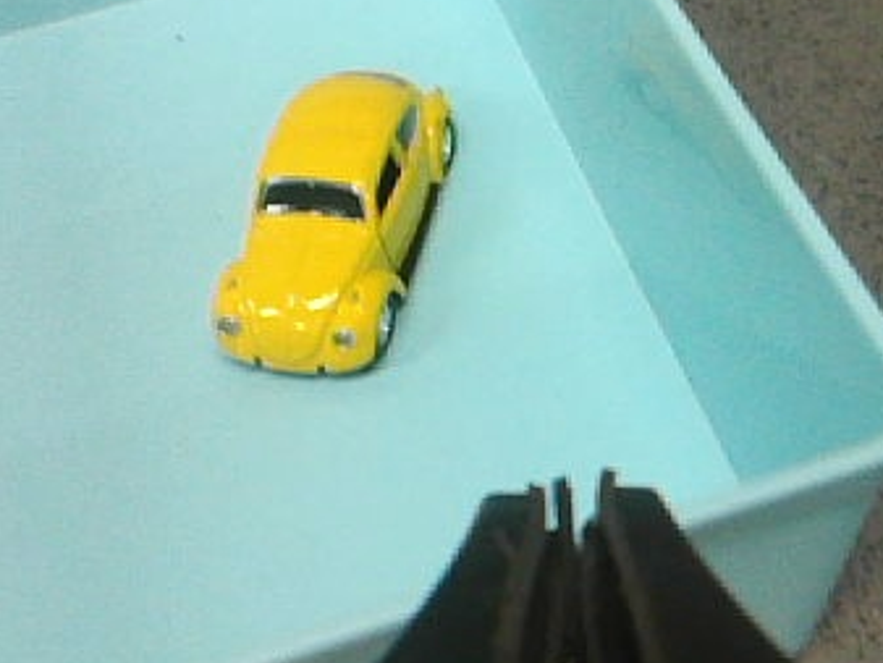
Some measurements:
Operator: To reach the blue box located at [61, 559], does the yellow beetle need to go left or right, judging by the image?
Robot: left
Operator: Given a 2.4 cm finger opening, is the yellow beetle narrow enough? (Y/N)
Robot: N
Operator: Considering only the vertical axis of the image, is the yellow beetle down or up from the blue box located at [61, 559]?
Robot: up
